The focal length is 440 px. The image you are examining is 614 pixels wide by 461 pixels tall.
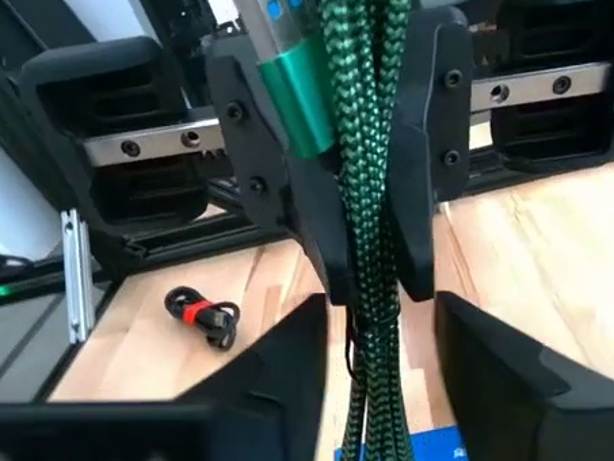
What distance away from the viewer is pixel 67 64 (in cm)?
12.5

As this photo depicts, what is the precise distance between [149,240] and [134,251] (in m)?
0.04

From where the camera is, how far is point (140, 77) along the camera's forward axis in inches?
5.22

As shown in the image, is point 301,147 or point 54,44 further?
point 54,44

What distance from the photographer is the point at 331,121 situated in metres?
0.09

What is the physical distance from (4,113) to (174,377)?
31.9 cm

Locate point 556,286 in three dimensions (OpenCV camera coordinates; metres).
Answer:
(0.202, 0.046, 0.338)

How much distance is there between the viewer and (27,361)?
0.50 m

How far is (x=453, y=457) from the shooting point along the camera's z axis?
198 mm

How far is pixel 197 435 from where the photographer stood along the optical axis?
0.04 meters

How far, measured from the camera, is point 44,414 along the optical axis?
0.119 ft

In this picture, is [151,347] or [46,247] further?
[46,247]

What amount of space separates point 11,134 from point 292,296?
338mm

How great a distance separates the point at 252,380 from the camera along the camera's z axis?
64mm

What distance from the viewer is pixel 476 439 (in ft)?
0.25

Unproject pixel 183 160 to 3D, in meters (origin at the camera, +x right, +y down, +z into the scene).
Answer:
(-0.040, -0.023, 0.148)

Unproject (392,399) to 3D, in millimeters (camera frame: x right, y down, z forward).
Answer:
(21, 41, 106)

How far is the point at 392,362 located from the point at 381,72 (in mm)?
66

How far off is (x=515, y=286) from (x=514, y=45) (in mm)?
274

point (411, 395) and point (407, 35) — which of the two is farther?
point (411, 395)

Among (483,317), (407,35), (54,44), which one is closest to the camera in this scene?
(483,317)

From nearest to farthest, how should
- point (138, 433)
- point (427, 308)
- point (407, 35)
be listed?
point (138, 433) → point (407, 35) → point (427, 308)

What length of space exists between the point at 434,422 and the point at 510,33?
24.8cm
